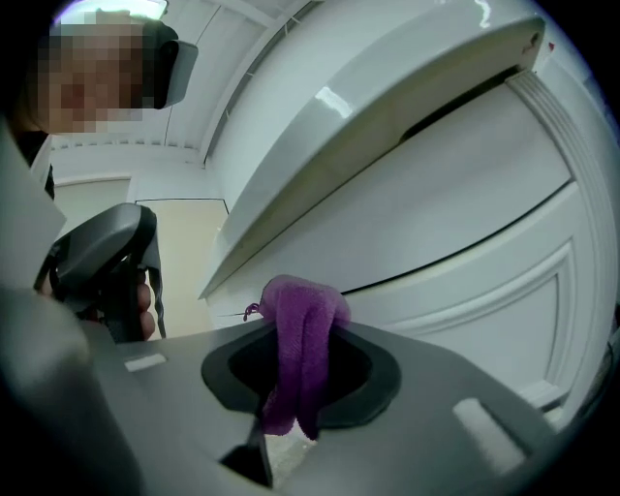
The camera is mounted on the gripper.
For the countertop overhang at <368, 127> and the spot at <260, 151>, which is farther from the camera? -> the spot at <260, 151>
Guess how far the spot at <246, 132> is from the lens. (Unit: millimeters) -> 1069 mm
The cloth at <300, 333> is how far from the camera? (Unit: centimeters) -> 8.2 cm
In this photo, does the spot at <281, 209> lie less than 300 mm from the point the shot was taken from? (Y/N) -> Y
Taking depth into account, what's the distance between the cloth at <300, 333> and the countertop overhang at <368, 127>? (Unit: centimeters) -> 13.6 cm
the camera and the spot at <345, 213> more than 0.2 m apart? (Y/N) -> N
